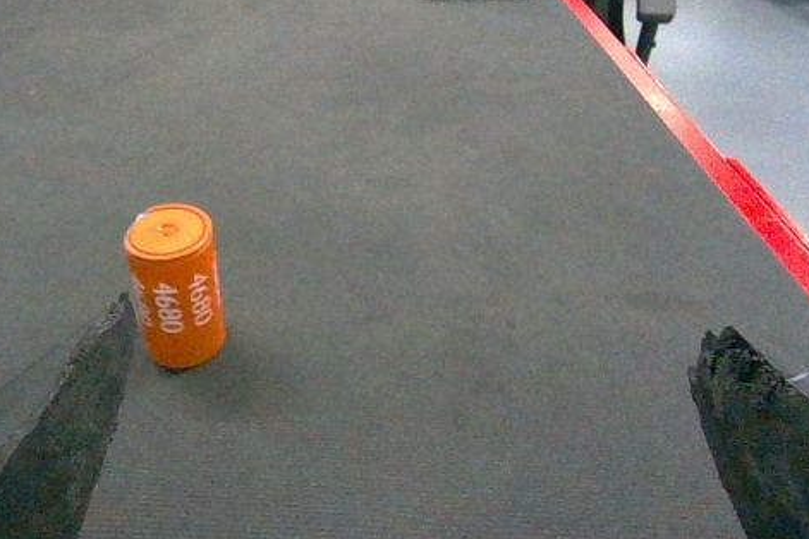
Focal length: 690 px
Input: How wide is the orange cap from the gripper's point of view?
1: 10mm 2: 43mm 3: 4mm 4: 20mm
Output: 2
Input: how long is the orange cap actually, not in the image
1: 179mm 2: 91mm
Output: 2
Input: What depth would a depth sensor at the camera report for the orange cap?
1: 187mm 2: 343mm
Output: 2
